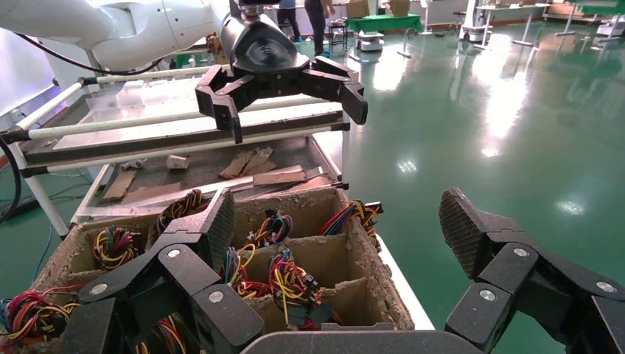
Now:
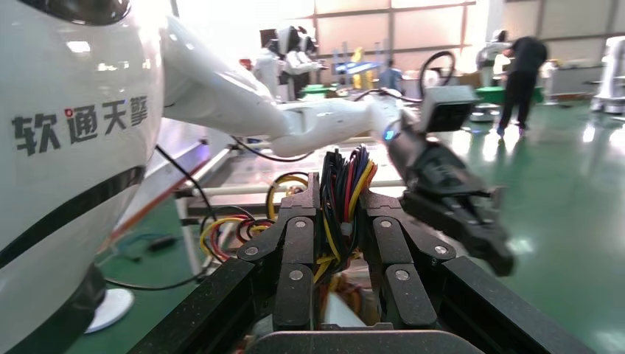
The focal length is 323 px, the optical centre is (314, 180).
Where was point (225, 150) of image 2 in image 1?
[77, 84]
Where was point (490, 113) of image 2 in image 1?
[378, 42]
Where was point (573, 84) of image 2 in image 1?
[445, 14]
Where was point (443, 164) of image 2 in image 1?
[267, 43]
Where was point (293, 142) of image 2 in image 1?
[122, 48]
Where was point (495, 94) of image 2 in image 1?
[380, 22]
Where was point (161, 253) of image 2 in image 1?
[22, 219]
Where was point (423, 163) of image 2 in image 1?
[246, 44]
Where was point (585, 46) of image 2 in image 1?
out of view
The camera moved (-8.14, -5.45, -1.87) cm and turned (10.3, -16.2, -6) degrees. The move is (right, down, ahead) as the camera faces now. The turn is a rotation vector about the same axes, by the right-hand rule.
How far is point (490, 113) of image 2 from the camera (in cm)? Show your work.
Same point in image 1: (378, 42)
Lens distortion: small
Corrected for the turn = (378, 42) rotated by (-10.3, 16.2, 6) degrees = (487, 108)
Shift in y = 108 - 113 = -5 px, too small to triangulate
Depth: about 434.5 cm
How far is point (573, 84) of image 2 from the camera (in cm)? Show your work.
Same point in image 1: (445, 14)
Lens distortion: small
Corrected for the turn = (445, 14) rotated by (-10.3, 16.2, 6) degrees = (569, 80)
Shift in x = 569 - 573 = -4 px, too small to triangulate
Depth: about 459.1 cm
